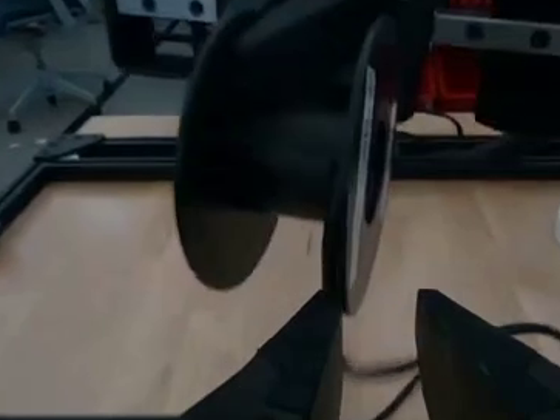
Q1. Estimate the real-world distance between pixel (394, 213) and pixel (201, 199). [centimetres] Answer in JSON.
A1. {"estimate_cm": 39.1}

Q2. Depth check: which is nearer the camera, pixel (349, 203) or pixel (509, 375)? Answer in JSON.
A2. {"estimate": "pixel (509, 375)"}

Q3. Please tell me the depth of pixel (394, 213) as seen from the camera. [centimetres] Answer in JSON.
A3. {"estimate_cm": 48.9}

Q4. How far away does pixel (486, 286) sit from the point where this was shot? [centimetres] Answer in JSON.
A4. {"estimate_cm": 39.3}

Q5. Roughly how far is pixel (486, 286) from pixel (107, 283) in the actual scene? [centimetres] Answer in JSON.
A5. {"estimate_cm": 31.8}

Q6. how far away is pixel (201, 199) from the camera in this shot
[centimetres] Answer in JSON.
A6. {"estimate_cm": 12.1}

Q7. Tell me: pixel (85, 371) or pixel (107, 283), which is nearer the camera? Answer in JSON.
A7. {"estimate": "pixel (85, 371)"}

